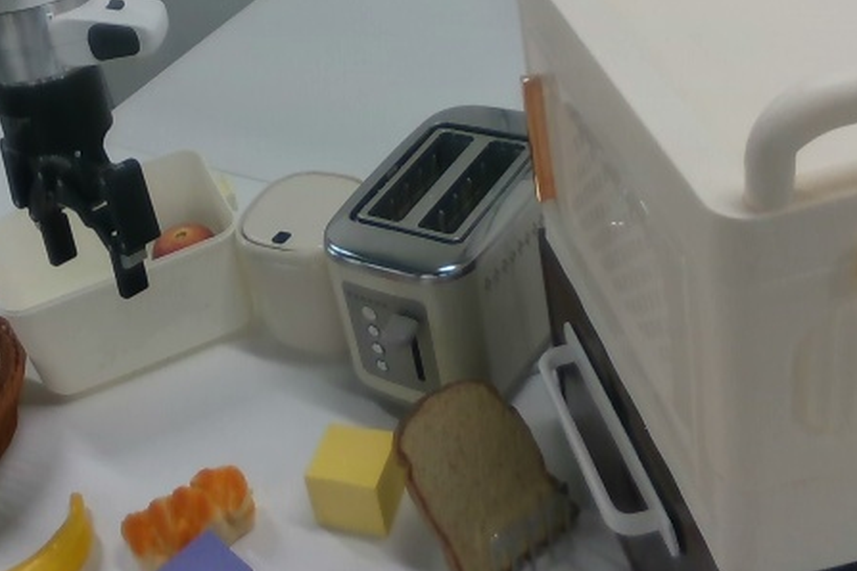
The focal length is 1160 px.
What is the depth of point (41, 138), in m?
0.769
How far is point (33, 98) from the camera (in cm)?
75.6
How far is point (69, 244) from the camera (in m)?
0.884
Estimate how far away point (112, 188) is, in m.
0.761
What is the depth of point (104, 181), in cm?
76.1
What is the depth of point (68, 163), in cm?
79.3
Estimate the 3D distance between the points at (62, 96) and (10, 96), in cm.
3.4
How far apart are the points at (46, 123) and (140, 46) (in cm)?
8.2
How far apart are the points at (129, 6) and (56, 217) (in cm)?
19.5
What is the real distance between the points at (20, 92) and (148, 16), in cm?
10.0
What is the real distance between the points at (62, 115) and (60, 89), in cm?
1.8
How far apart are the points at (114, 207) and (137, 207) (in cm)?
1.6
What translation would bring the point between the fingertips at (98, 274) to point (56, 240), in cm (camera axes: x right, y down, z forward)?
-3.5, -2.4, 2.1
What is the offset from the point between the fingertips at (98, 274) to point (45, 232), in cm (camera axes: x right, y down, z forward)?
-4.2, -3.0, 1.2
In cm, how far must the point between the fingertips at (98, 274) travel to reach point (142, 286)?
5.6
